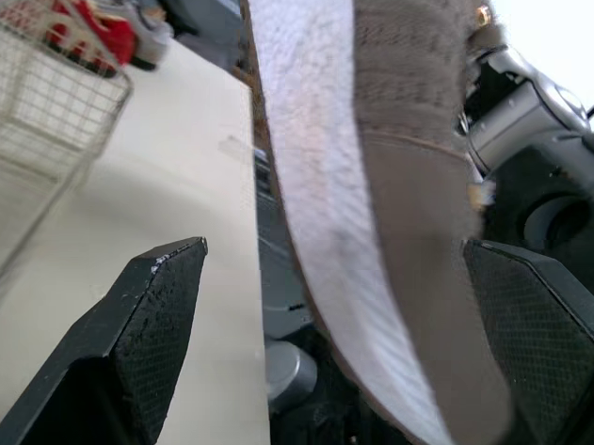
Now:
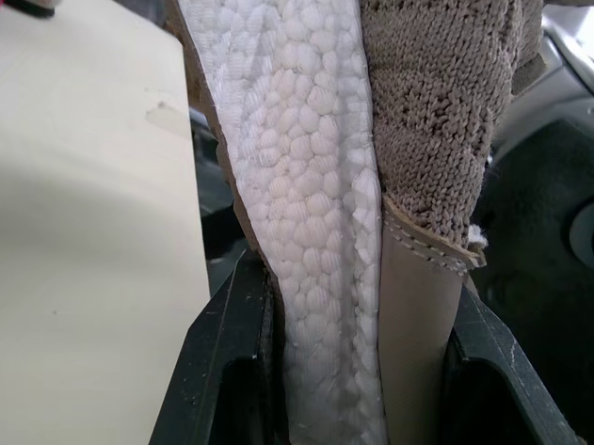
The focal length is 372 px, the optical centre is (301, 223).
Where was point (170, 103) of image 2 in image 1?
[237, 136]
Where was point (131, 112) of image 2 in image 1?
[207, 142]
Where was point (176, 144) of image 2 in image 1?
[239, 169]
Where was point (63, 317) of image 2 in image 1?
hidden
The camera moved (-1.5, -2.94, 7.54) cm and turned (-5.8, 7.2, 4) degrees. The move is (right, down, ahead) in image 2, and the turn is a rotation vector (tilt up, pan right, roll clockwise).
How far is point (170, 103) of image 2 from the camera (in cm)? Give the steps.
Match in image 1: (237, 136)
Lens distortion: small
Corrected for the turn = (237, 136) rotated by (5.8, -7.2, -4) degrees = (177, 98)
Disparity in x = 177 − 170 = 7 px, too small to triangulate
Depth ≈ 48.5 cm
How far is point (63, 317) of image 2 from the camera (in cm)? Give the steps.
Match in image 1: hidden, so can't triangulate
Depth ≈ 22.2 cm
